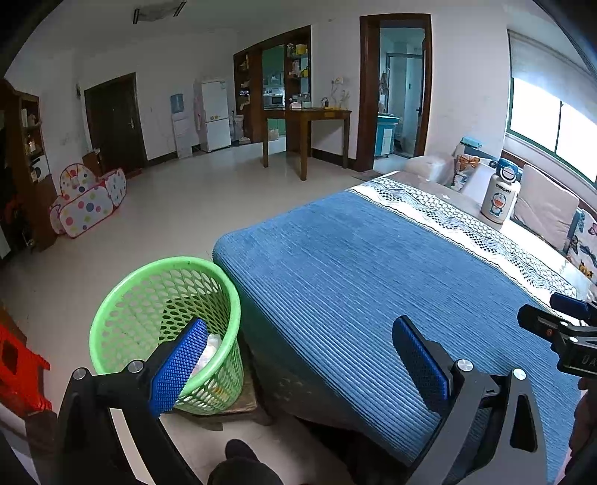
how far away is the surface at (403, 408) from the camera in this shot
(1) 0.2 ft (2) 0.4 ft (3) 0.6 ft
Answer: (3)
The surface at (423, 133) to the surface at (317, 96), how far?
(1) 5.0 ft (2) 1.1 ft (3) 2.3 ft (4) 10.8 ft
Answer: (1)
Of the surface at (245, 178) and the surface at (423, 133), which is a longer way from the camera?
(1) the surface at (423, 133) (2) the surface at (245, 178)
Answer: (2)
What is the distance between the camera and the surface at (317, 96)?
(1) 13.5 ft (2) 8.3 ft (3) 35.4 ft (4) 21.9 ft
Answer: (2)
